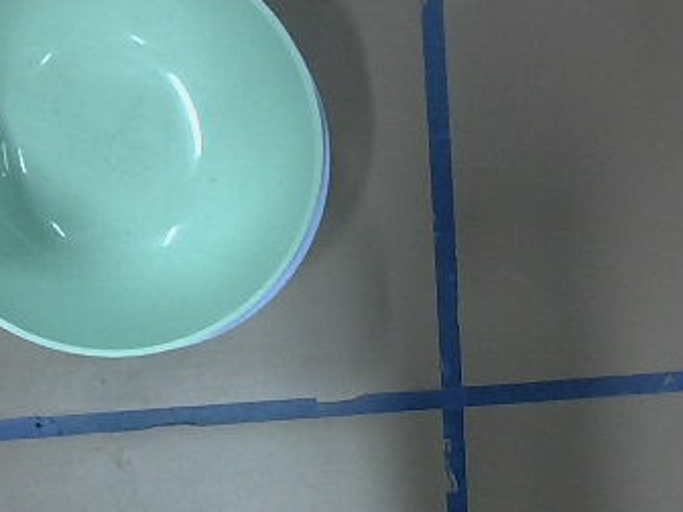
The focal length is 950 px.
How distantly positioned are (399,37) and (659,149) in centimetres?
12.8

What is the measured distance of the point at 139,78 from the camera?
1.368 feet

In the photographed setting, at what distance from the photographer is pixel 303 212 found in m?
0.378

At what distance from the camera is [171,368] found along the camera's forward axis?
44.9 cm

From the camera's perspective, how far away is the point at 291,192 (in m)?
0.390

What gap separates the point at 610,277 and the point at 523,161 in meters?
0.068

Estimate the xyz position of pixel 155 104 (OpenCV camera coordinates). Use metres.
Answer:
(-0.080, -0.065, 0.420)

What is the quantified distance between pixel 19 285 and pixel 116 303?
38 mm

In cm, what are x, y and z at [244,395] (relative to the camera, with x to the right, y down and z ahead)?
(-4.6, 6.6, 44.9)

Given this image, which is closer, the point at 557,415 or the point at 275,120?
the point at 275,120

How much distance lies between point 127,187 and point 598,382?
23.5cm

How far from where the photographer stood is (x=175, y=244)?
0.427 metres

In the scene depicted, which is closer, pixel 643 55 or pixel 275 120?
pixel 275 120

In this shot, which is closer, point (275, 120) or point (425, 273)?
point (275, 120)

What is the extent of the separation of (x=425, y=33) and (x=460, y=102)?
1.32 inches

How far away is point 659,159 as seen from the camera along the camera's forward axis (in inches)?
17.05

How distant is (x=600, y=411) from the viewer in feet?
1.464

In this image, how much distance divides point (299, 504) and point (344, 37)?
0.218 meters

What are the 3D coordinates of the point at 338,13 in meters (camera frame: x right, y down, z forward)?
(-0.001, -0.106, 0.429)

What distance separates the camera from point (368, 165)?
1.431 ft

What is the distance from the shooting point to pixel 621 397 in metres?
0.445
